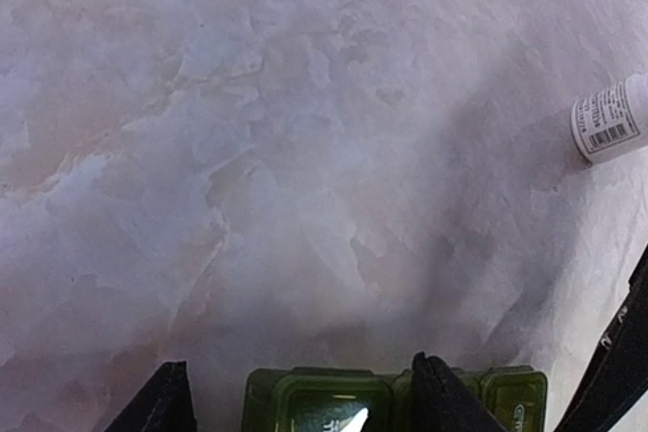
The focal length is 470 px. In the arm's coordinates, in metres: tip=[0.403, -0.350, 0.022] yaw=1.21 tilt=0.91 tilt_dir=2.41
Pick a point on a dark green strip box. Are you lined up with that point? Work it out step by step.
Dark green strip box: pixel (320, 415)
Spot straight below the gripper: (300, 382)
Error right in the image ≈ -0.001 m
Error up in the image ≈ -0.007 m
Image right, in the arm's axes = (cos(yaw), sin(yaw)) = (cos(1.21), sin(1.21)) = (0.353, 0.936)
Image up, in the arm's axes = (-sin(yaw), cos(yaw)) = (-0.936, 0.353)
Move = error right * image right + error up * image up = -0.001 * (0.353, 0.936) + (-0.007) * (-0.936, 0.353) = (0.006, -0.003) m
Goal = tip + move = (0.403, -0.350) + (0.006, -0.003) = (0.409, -0.353) m
Distance to move = sqrt(0.006^2 + (-0.003)^2) = 0.007 m
Lined up (within 0.02 m)? 0.007 < 0.02, so yes
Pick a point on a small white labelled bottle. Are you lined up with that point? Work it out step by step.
Small white labelled bottle: pixel (628, 115)
Spot straight below the gripper: (300, 382)
Error right in the image ≈ 0.157 m
Error up in the image ≈ 0.087 m
Image right, in the arm's axes = (cos(yaw), sin(yaw)) = (cos(1.21), sin(1.21)) = (0.353, 0.936)
Image up, in the arm's axes = (-sin(yaw), cos(yaw)) = (-0.936, 0.353)
Move = error right * image right + error up * image up = 0.157 * (0.353, 0.936) + 0.087 * (-0.936, 0.353) = (-0.026, 0.178) m
Goal = tip + move = (0.403, -0.350) + (-0.026, 0.178) = (0.377, -0.172) m
Distance to move = sqrt((-0.026)^2 + 0.178^2) = 0.180 m
Lined up (within 0.02 m)? 0.180 >= 0.02, so no
